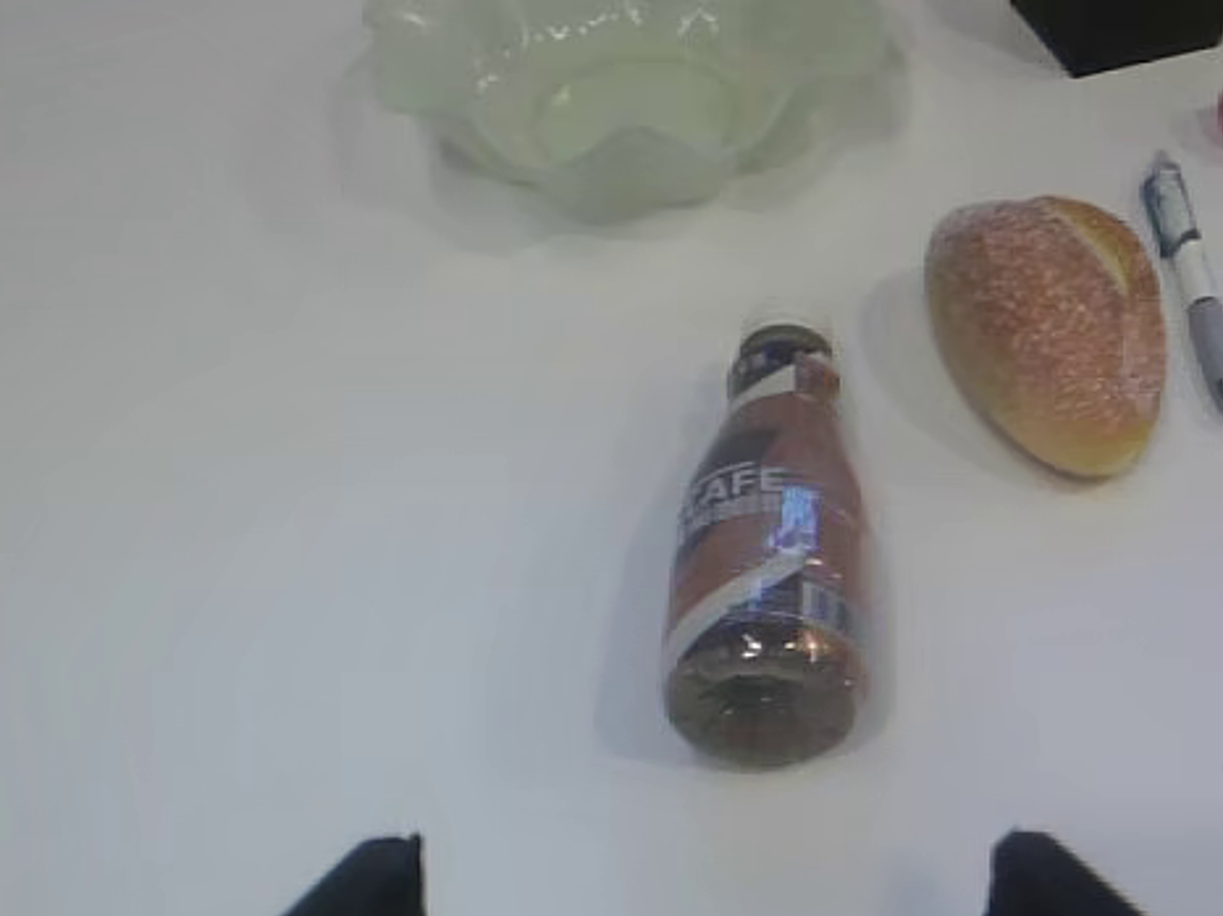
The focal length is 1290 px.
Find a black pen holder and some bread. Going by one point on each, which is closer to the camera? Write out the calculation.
Black pen holder: pixel (1111, 45), depth ≈ 56.9 cm
Bread: pixel (1040, 287), depth ≈ 40.5 cm
Depths: 40.5 < 56.9
Closer to the camera: bread
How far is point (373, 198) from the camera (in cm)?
55.5
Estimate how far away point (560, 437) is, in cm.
46.2
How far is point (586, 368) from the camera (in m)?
0.48
